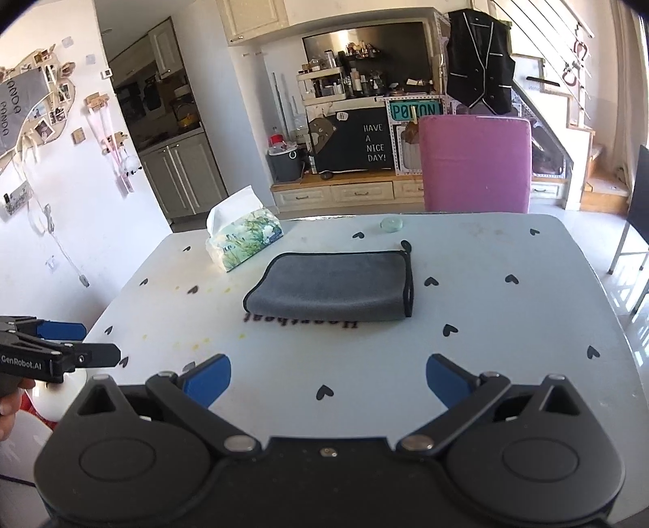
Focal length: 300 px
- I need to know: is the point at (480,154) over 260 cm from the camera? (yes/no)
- no
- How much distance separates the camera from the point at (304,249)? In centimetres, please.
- ~68.5 cm
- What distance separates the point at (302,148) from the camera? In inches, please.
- ~91.3 in
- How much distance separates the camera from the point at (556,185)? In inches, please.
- ~69.8 in
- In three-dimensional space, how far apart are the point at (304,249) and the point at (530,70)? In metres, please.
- ~1.956 m
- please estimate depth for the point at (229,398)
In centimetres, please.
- ~42.2 cm
